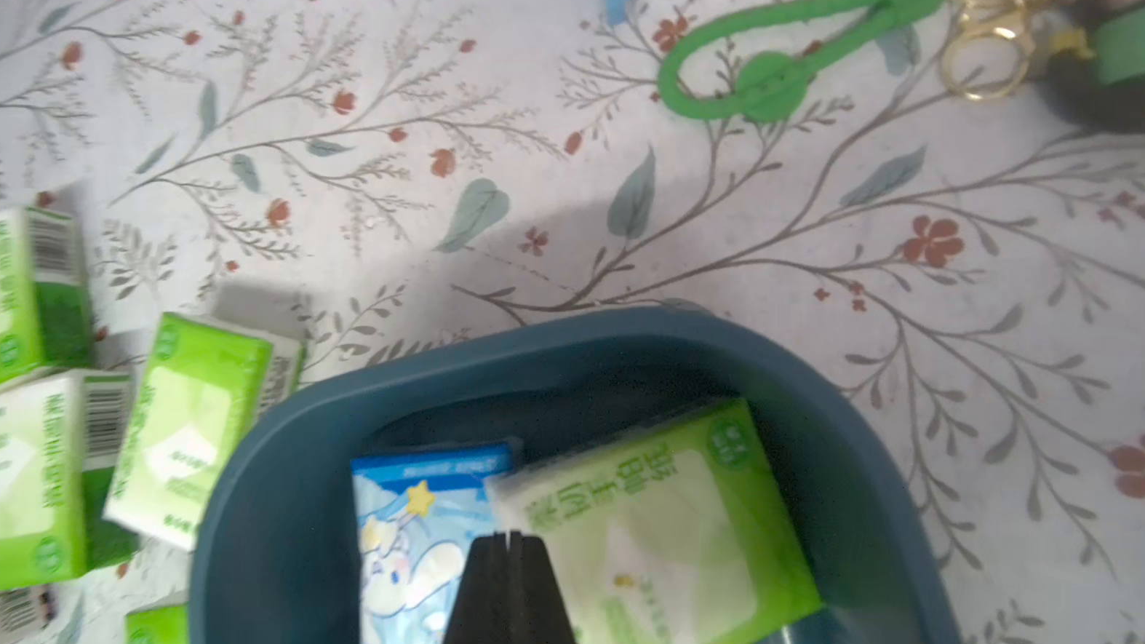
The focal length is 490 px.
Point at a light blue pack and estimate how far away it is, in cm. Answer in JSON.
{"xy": [418, 493], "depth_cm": 14.4}
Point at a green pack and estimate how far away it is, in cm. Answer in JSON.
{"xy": [11, 269], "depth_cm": 21.1}
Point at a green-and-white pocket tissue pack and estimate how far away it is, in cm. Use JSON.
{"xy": [660, 518], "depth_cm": 12.4}
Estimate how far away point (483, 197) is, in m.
0.189
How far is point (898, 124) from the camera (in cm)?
15.7
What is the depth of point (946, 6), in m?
0.158
